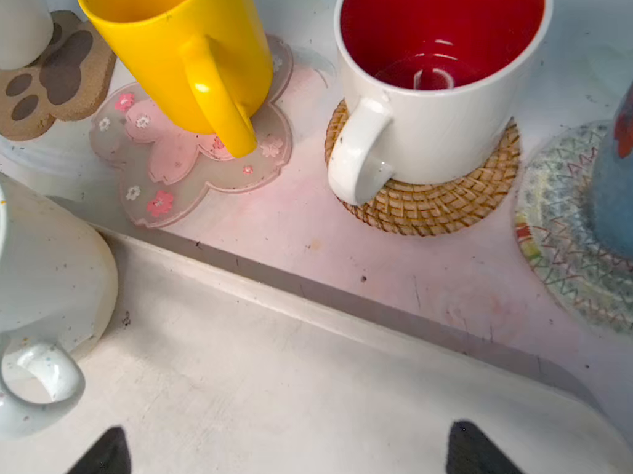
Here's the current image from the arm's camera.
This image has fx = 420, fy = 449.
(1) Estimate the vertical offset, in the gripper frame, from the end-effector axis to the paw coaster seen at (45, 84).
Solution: Go 1.9 centimeters up.
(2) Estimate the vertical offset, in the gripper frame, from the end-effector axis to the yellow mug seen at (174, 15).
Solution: Go 7.6 centimeters up.
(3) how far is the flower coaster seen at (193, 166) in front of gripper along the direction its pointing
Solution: 19.6 centimeters more.
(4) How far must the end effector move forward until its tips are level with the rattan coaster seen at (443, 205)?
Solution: 14.1 centimeters ahead.
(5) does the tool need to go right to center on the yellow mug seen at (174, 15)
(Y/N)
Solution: N
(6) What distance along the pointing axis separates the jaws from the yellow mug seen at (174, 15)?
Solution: 14.2 centimeters along the approach axis.
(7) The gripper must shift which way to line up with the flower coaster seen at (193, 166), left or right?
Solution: Confirmed: left.
